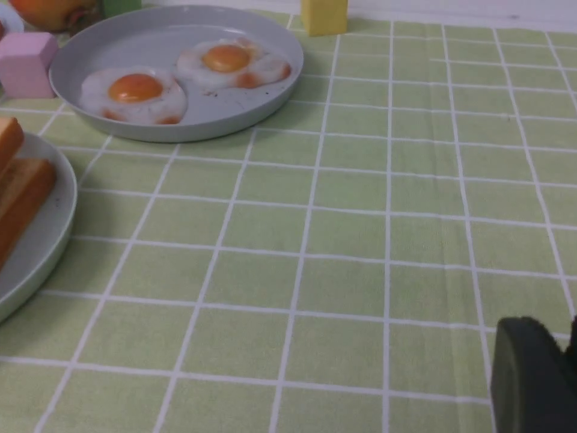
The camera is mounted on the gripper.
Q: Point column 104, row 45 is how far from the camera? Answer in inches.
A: 18.4in
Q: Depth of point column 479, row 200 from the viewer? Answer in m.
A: 0.333m
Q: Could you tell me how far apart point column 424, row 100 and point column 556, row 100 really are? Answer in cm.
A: 10.5cm
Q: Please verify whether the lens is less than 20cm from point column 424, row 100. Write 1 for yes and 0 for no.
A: 0
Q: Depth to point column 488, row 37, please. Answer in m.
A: 0.495m
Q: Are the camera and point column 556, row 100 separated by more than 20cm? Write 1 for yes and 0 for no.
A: 1
